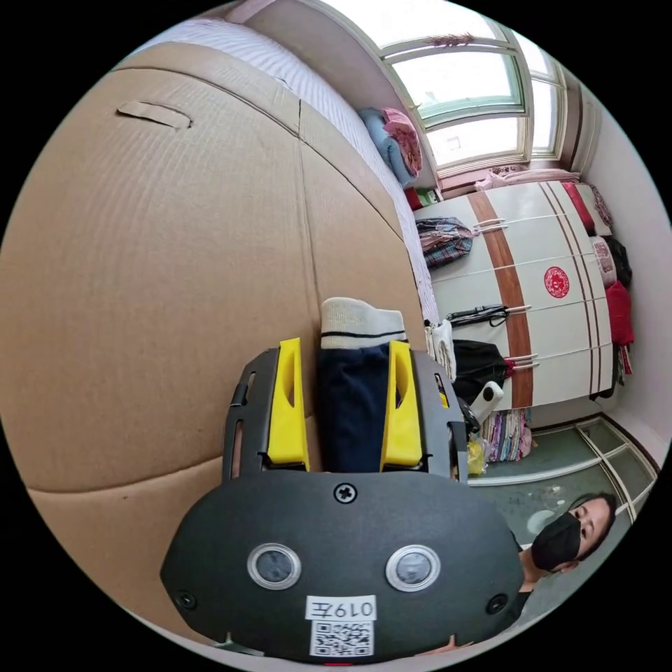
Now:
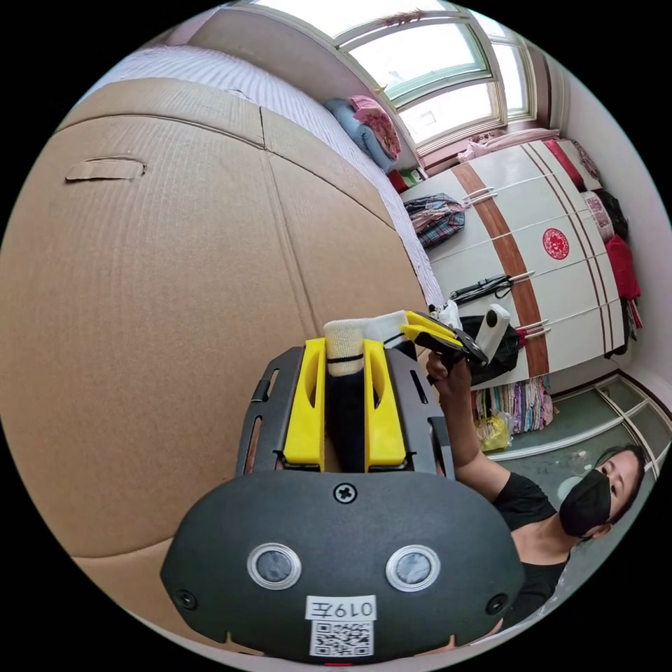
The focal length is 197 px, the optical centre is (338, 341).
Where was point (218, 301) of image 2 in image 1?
[233, 251]
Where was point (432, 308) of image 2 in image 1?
[427, 323]
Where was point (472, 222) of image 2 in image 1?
[478, 250]
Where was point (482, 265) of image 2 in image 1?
[481, 293]
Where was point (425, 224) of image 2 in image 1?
[433, 244]
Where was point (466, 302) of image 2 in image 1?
[460, 325]
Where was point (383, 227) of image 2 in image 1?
[393, 236]
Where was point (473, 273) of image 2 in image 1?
[471, 299]
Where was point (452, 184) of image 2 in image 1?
[465, 210]
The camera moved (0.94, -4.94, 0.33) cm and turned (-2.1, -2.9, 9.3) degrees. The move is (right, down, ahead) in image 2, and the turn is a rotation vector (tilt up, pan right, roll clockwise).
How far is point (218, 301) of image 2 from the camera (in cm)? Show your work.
In image 1: (233, 251)
Lens distortion: too large to triangulate
Depth by eye: about 21.2 cm
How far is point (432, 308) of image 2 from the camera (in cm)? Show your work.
In image 1: (427, 323)
Lens distortion: small
With the camera's turn undone = (427, 323) rotated by (2.1, 2.9, -9.3) degrees = (435, 300)
Shift in y = 300 - 308 = -8 px, too small to triangulate
Depth by eye: about 118.0 cm
